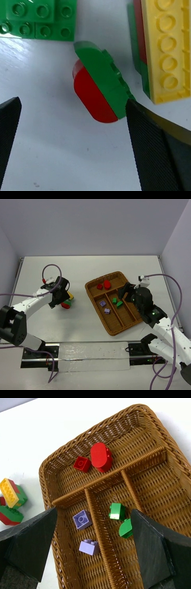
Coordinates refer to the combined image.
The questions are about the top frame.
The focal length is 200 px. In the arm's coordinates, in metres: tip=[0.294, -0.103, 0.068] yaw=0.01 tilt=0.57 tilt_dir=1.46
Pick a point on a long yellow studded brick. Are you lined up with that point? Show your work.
Long yellow studded brick: pixel (168, 37)
Going straight down, the gripper lands at: (70, 76)
Error right in the picture ≈ 0.072 m
Error up in the picture ≈ 0.045 m
Picture right, in the arm's axes = (cos(yaw), sin(yaw)) = (cos(0.01), sin(0.01)) = (1.000, 0.010)
Picture up, in the arm's axes = (-sin(yaw), cos(yaw)) = (-0.010, 1.000)
Move = error right · picture right + error up · picture up = 0.072 · (1.000, 0.010) + 0.045 · (-0.010, 1.000) = (0.072, 0.046) m
Goal = tip + move = (0.294, -0.103) + (0.072, 0.046) = (0.366, -0.057) m
Distance to move = √(0.072² + 0.046²) = 0.085 m
Lined up (within 0.02 m)? 0.085 ≥ 0.02, so no
